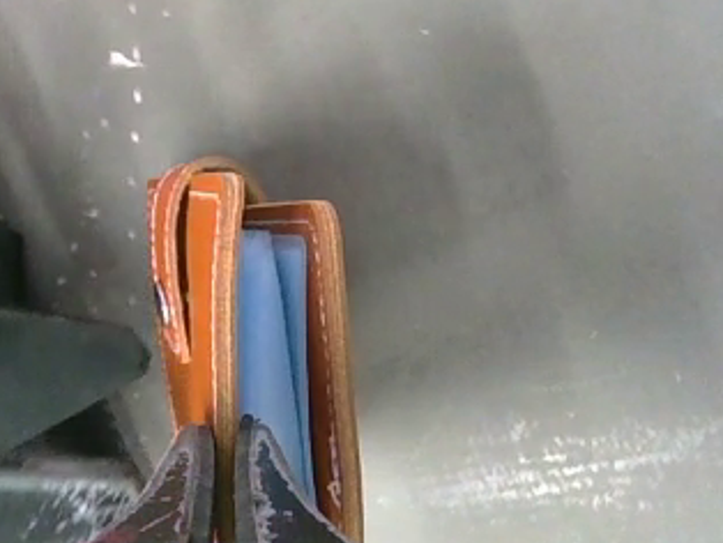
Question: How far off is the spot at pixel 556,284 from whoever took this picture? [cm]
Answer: ~18.0 cm

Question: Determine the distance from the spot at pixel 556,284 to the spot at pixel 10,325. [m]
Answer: ~0.143 m

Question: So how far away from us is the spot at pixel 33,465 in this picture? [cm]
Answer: ~17.7 cm

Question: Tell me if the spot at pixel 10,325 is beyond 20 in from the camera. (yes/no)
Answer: No

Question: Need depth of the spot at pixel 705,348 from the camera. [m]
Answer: ~0.165 m

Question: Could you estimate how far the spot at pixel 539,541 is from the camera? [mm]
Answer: ~196 mm

